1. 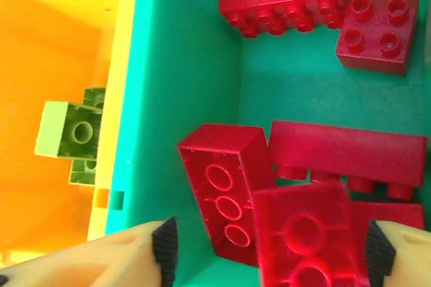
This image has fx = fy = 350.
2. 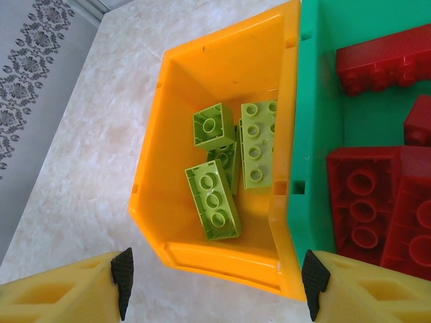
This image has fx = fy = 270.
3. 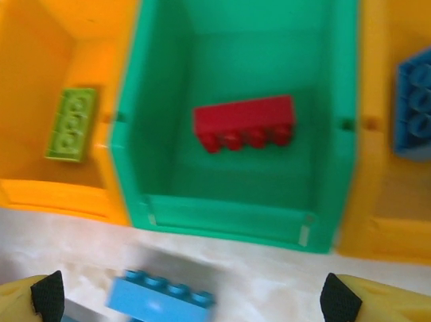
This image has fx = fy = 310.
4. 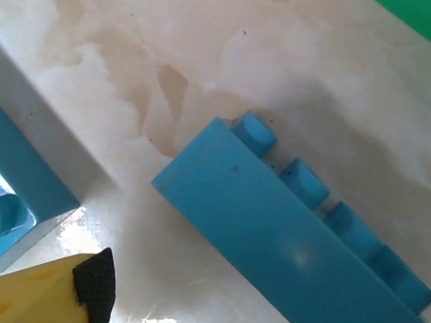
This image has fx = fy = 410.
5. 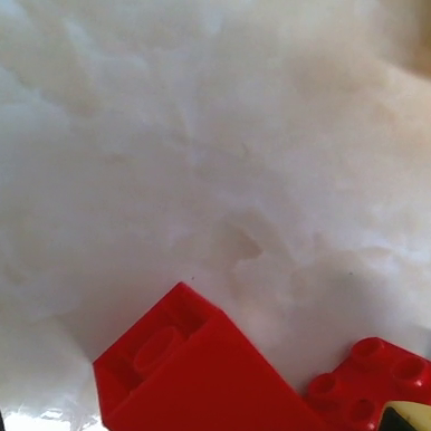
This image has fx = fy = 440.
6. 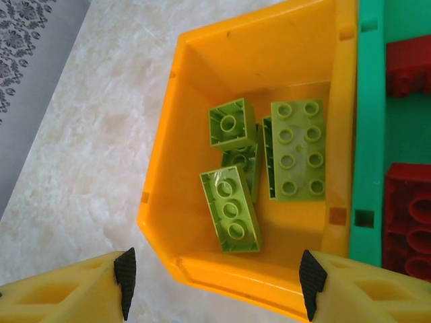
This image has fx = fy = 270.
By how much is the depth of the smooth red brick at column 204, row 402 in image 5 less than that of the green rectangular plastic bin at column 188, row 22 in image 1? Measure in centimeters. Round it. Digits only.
7

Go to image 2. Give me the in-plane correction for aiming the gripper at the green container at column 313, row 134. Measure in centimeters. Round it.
right by 5 and up by 3

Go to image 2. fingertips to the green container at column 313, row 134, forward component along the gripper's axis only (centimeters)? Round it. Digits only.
5

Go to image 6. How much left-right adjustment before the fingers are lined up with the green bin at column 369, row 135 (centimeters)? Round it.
right by 6

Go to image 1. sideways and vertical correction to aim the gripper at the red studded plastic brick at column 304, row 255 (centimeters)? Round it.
right by 1 and down by 2

